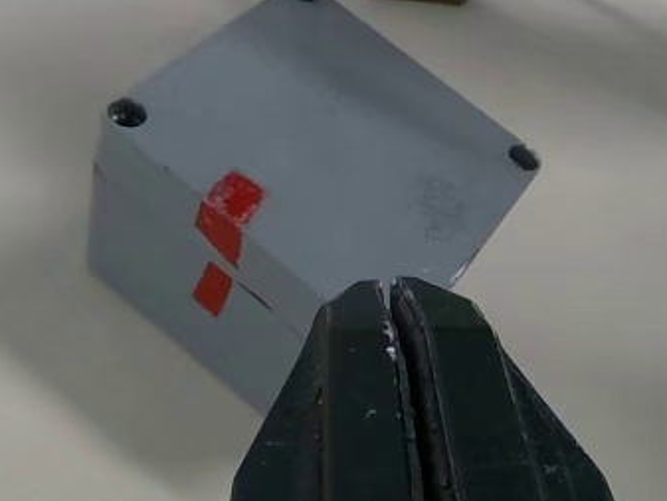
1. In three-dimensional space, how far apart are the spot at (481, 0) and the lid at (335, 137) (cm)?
~17.1 cm.
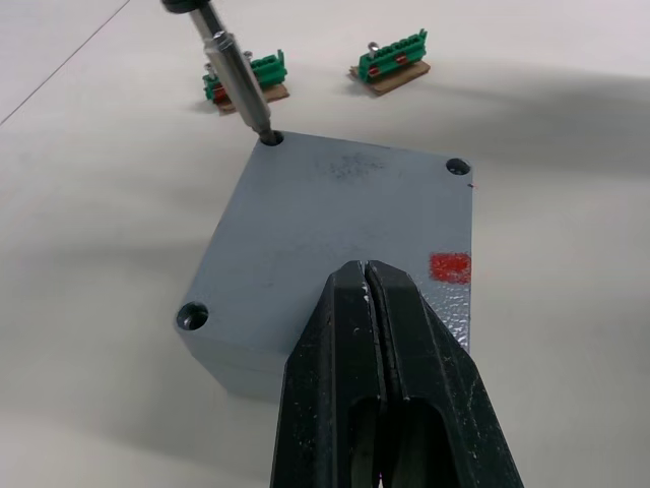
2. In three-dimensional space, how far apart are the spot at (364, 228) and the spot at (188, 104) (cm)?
~16.2 cm.
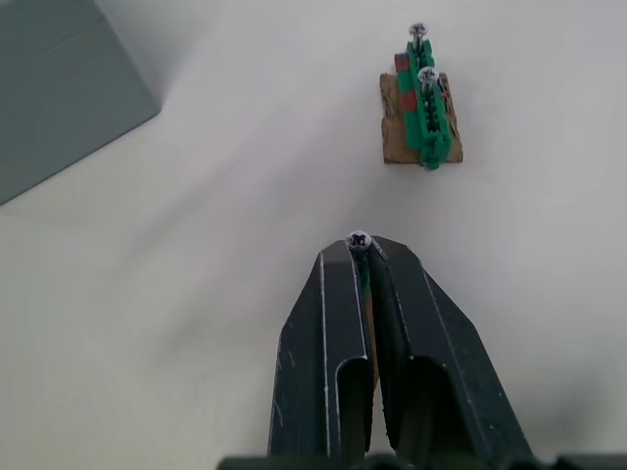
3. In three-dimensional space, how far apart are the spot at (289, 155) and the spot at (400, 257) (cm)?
~7.2 cm.
